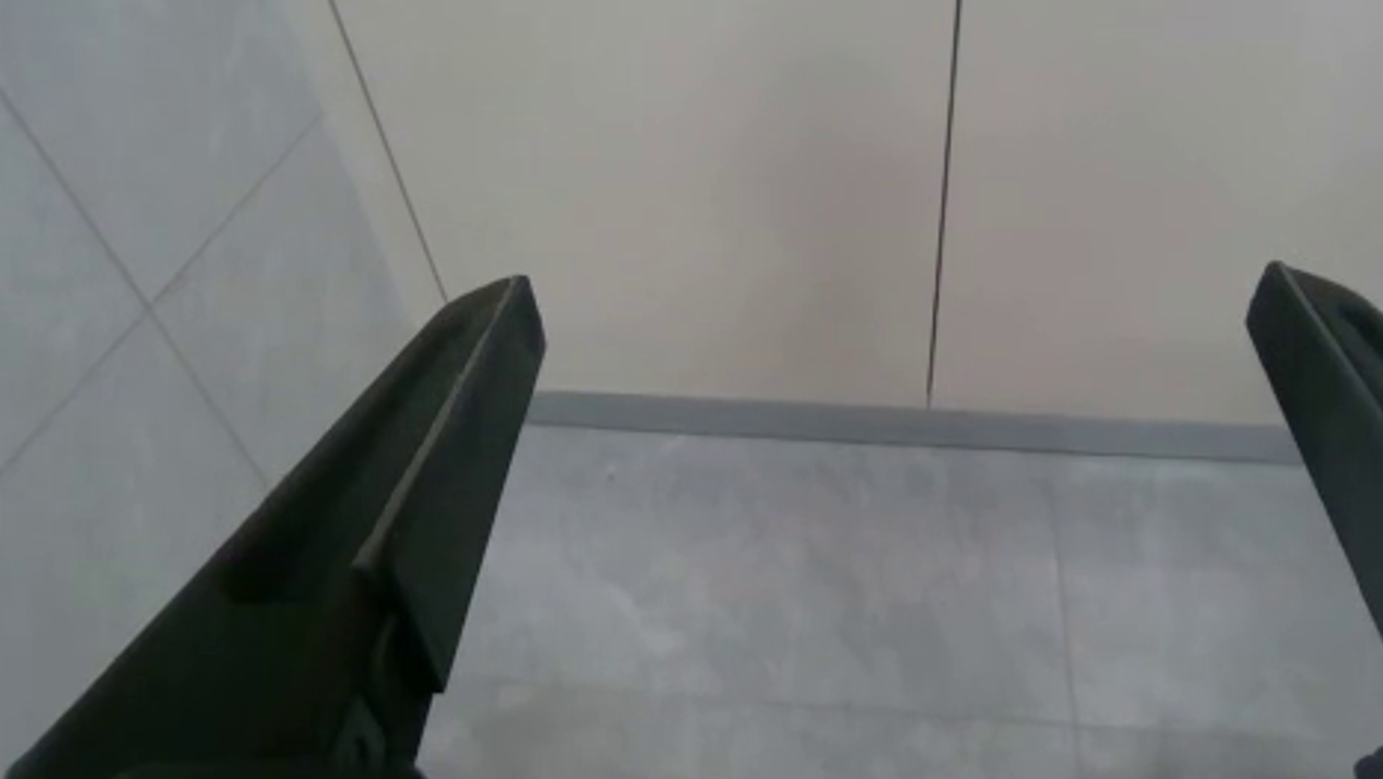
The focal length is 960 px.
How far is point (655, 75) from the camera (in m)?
0.65
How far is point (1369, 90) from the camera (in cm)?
60.8
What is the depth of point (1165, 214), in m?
0.69
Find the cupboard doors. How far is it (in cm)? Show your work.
Pixel: (653, 99)
Edges: (377, 103), (946, 103)
Size in the image = 946 - 377 = 569 px
True size ~ 40.4 cm
Distance = focal length * true size / size in the image = 960 * 40.4 / 569 = 68.2 cm
